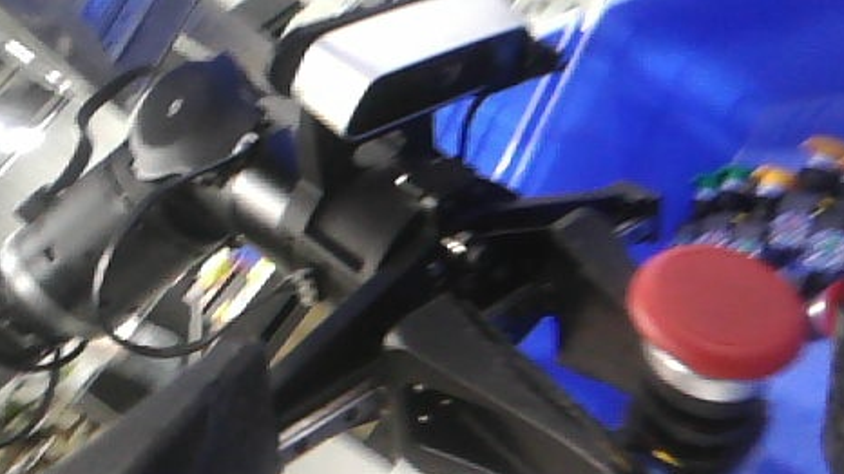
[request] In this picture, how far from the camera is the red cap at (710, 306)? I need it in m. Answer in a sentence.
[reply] The depth at the red cap at (710, 306) is 0.193 m.
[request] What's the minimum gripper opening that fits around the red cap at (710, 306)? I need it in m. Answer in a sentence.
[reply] A grasp on the red cap at (710, 306) requires a jaw opening of about 0.038 m.
